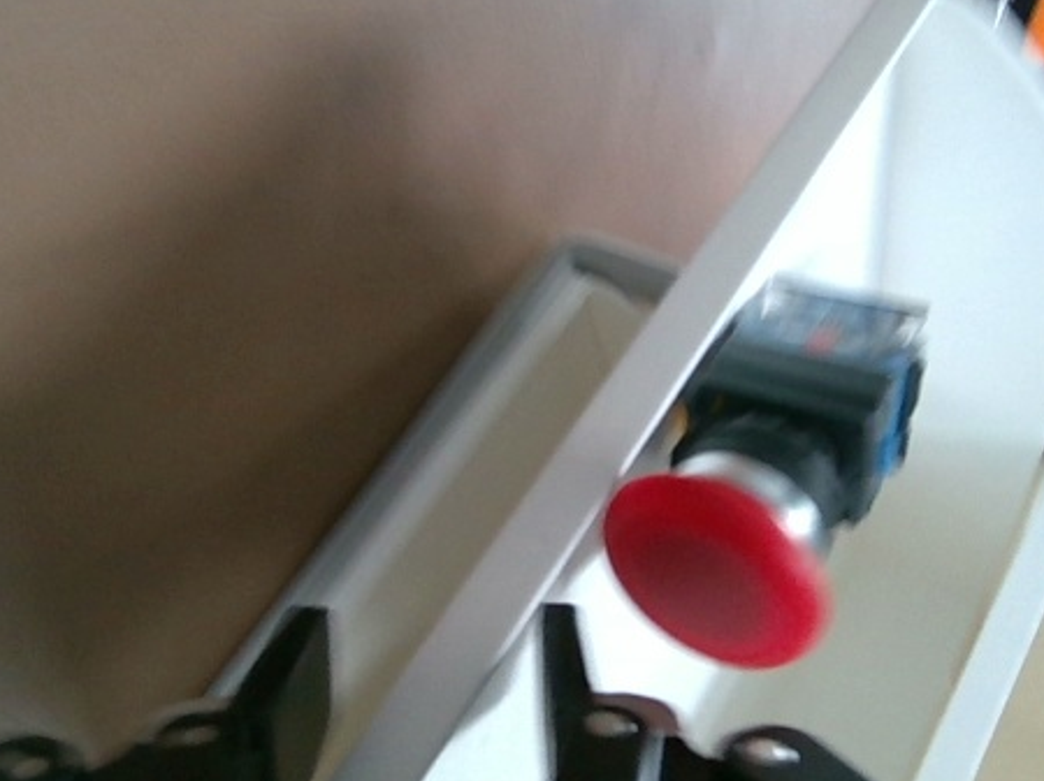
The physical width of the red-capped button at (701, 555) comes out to 4 centimeters.
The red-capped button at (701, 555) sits 14 centimeters from the camera.
